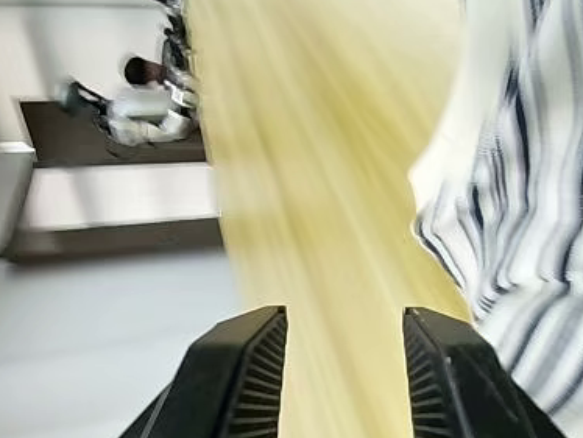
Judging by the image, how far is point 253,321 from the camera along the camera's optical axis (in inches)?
3.19

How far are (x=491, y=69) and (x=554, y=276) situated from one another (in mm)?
72

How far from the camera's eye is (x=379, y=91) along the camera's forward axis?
0.257 metres

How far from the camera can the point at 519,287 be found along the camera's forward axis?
141mm

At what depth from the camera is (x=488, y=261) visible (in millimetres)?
156

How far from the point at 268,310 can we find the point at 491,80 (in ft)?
0.382

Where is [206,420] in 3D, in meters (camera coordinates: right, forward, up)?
(-0.011, 0.059, -0.025)

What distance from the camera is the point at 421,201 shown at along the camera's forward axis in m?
0.208

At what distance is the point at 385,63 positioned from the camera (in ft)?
0.820

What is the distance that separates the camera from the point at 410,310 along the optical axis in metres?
0.096

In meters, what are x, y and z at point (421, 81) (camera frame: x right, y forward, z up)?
(0.057, 0.212, 0.059)

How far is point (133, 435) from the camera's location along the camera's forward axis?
5.9 centimetres

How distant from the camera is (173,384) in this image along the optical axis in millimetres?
66

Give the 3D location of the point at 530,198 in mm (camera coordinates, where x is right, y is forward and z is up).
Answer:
(72, 137, 7)
